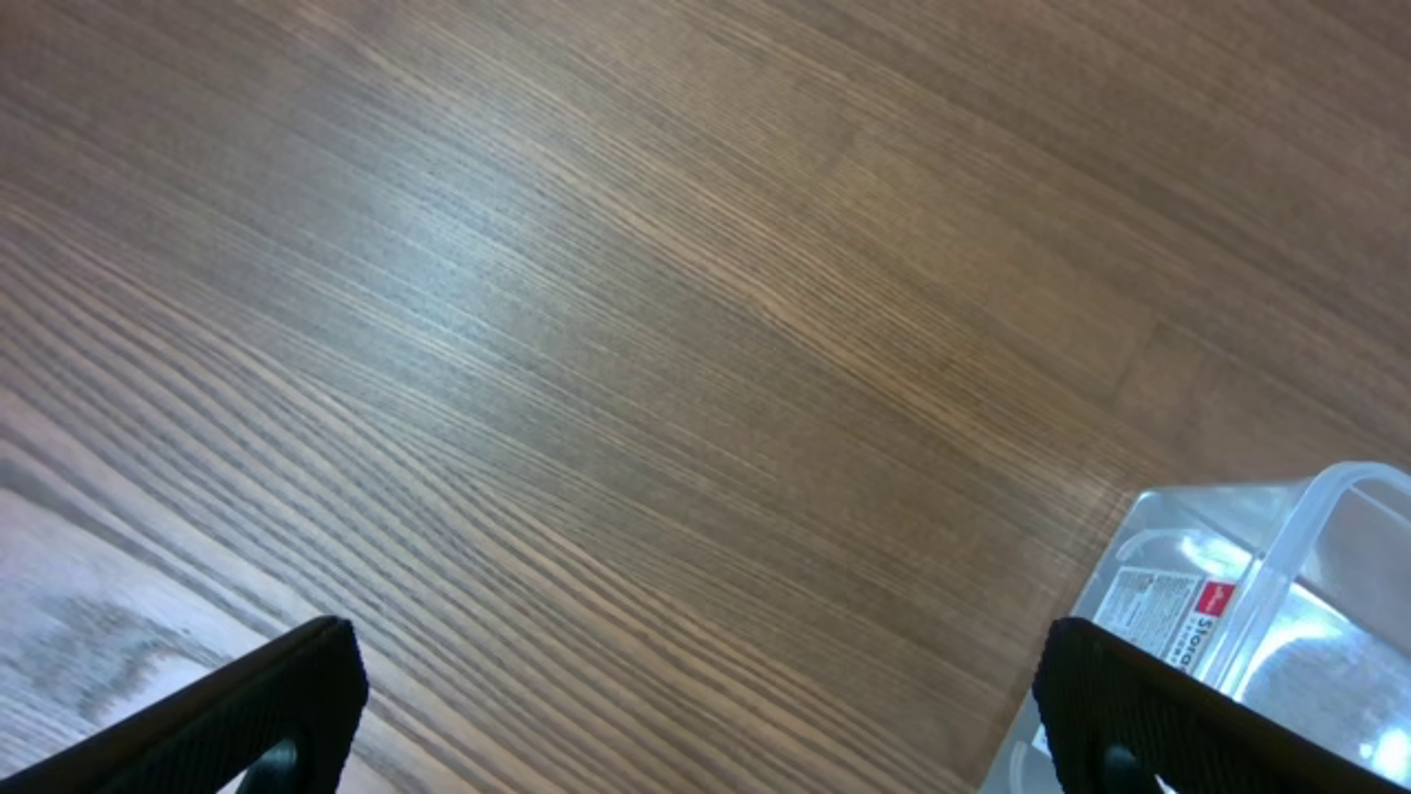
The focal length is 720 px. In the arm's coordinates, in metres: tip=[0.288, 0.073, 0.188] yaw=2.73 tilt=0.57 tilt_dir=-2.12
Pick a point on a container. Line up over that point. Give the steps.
Container: at (1251, 583)
Where the gripper would land: (660, 535)
Gap right in the picture ≈ 0.180 m
Gap up in the picture ≈ -0.007 m
Picture right, in the arm's axes = (cos(yaw), sin(yaw)) = (cos(2.73), sin(2.73)) = (-0.916, 0.400)
Picture up, in the arm's axes = (-sin(yaw), cos(yaw)) = (-0.400, -0.916)
Move = gap right · picture right + gap up · picture up = 0.180 · (-0.916, 0.400) + (-0.007) · (-0.400, -0.916) = (-0.162, 0.078) m
Target = tip + move = (0.288, 0.073) + (-0.162, 0.078) = (0.126, 0.151) m
Distance to move = √((-0.162)² + 0.078²) = 0.180 m
Already lined up (within 0.02 m)? 0.180 ≥ 0.02, so no
